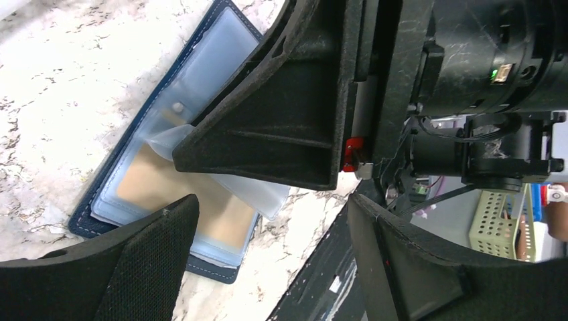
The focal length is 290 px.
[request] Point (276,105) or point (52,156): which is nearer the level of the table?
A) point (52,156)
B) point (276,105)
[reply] A
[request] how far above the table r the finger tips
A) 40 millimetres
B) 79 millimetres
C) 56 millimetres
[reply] C
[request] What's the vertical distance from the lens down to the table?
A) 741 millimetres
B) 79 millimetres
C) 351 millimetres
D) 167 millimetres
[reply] D
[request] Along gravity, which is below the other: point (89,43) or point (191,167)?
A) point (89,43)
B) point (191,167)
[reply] A
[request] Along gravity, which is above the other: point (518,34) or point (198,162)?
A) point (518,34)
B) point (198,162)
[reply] A
